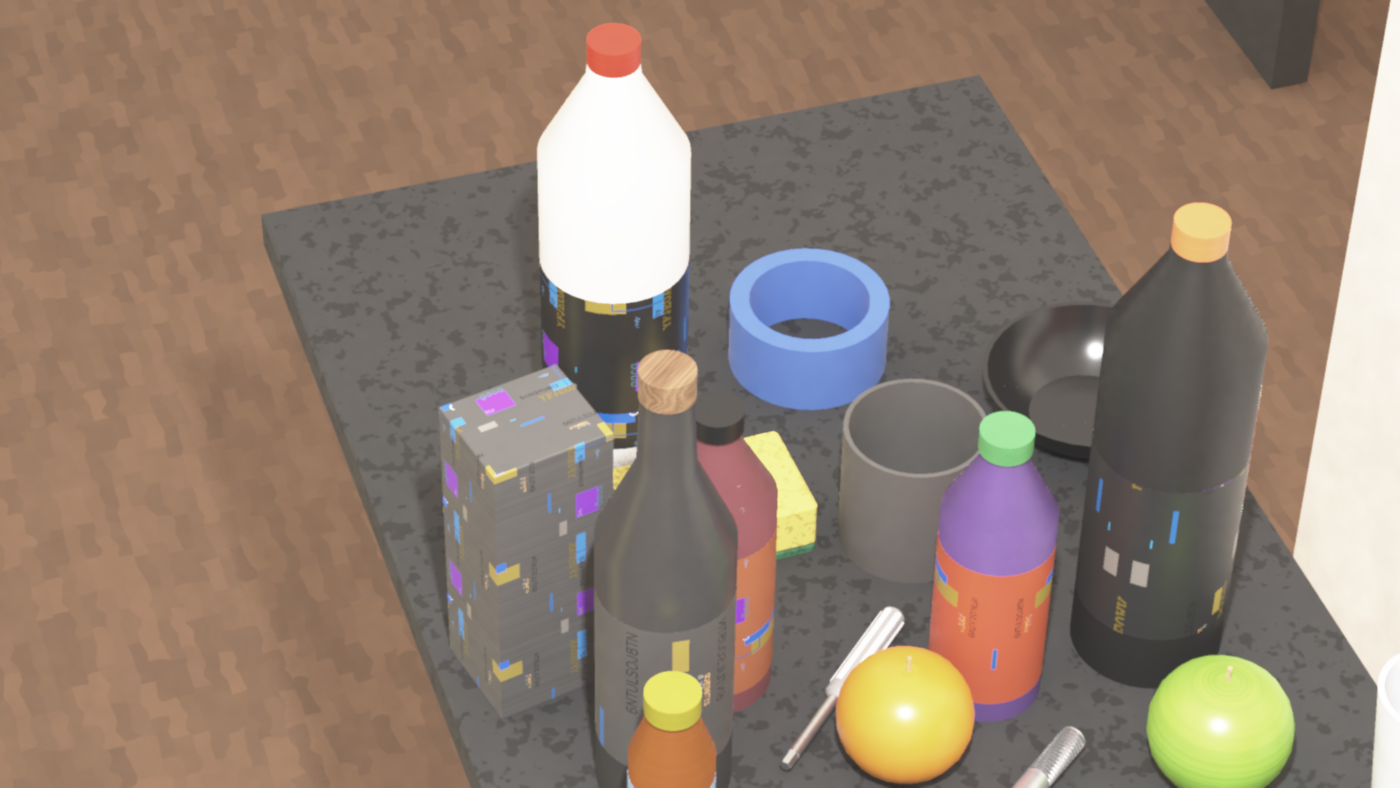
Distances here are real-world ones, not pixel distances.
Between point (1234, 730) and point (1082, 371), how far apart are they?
36.9 cm

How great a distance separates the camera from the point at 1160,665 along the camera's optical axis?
2.03 meters

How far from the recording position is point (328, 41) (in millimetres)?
3996

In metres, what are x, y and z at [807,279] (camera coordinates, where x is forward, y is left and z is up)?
(2.262, -0.068, 0.073)

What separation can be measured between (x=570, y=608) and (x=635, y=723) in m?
0.10

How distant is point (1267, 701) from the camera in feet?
6.38

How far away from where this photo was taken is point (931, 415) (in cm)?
212.5

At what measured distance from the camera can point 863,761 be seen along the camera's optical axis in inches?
77.19

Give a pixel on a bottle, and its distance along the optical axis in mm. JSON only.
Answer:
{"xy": [996, 570], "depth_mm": 1942}

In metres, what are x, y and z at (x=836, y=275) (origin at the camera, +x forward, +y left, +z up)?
(2.254, -0.087, 0.075)

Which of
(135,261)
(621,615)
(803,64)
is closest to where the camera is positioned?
(621,615)

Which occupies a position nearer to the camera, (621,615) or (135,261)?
(621,615)

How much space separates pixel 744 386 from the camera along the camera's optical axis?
2.23 meters

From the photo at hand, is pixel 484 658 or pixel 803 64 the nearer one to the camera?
pixel 484 658

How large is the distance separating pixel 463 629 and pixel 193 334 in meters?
1.65

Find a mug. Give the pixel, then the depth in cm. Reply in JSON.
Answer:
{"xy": [893, 501], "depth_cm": 206.4}

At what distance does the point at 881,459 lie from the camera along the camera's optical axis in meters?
2.15

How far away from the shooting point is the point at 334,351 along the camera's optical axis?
2.25 meters

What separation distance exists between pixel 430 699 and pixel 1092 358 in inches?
45.63
